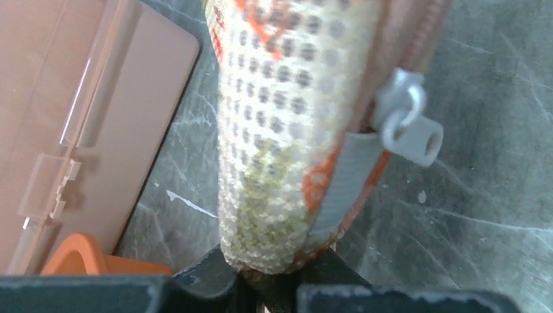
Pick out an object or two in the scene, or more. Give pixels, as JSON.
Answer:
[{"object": "mesh bag", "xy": [287, 116]}]

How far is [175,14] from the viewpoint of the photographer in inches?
20.27

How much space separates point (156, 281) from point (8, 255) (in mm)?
457

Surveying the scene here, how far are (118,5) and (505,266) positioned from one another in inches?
15.32

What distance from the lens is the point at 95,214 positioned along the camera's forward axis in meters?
0.43

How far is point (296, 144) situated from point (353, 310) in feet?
0.12

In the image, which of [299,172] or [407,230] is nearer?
[299,172]

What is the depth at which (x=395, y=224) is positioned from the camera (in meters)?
0.26

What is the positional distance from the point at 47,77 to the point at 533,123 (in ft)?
1.30

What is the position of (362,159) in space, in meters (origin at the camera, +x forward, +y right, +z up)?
(0.067, 0.016, -0.001)

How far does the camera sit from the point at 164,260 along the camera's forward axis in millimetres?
426

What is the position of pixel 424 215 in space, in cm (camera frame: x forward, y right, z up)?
(24.4, 10.2, -4.1)

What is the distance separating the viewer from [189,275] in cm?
8.0

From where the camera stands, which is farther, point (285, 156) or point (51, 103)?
point (51, 103)

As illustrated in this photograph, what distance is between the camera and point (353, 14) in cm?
5.4

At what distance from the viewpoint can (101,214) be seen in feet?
1.45

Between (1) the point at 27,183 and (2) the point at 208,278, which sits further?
(1) the point at 27,183

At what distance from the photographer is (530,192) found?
0.21 m
